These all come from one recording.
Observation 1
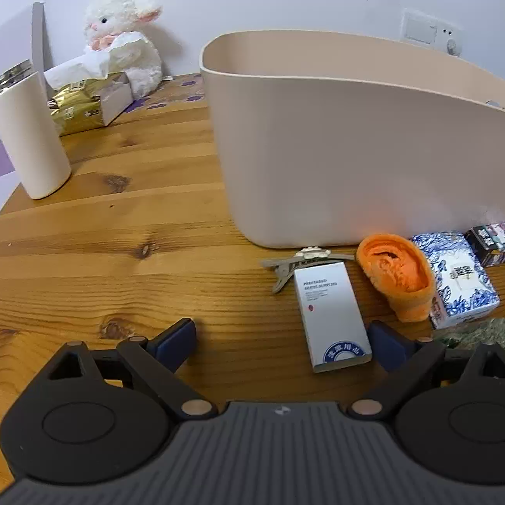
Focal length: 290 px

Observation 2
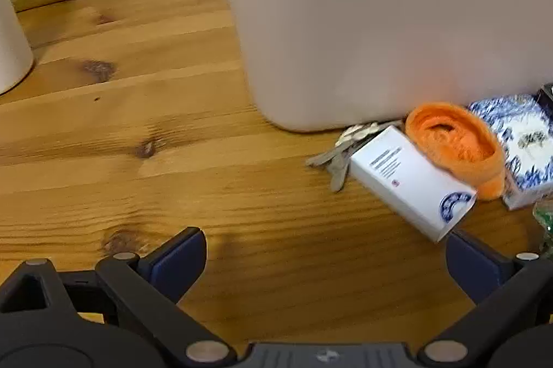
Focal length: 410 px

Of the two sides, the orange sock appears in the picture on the right.
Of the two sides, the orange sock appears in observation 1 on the right.
